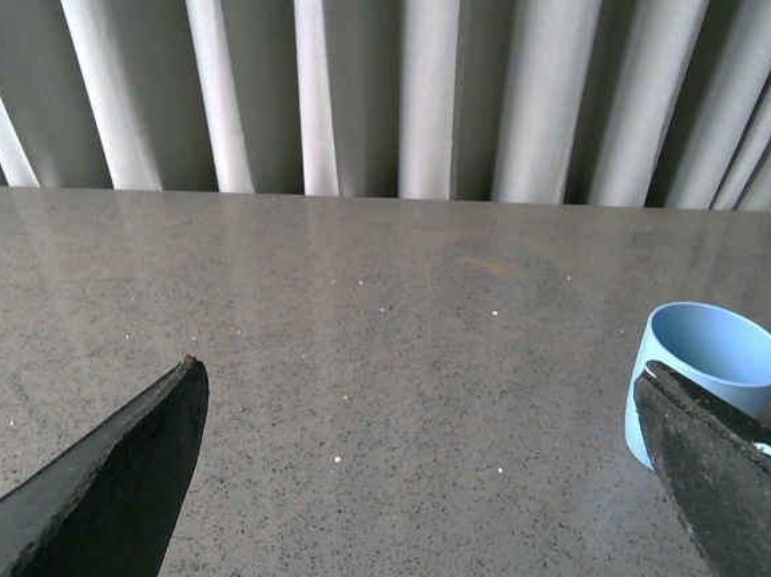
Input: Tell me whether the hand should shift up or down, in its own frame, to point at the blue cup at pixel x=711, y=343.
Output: down
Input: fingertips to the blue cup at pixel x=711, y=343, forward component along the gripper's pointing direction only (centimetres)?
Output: 20.8 centimetres
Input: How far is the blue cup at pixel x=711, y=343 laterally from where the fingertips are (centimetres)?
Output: 22.7 centimetres right
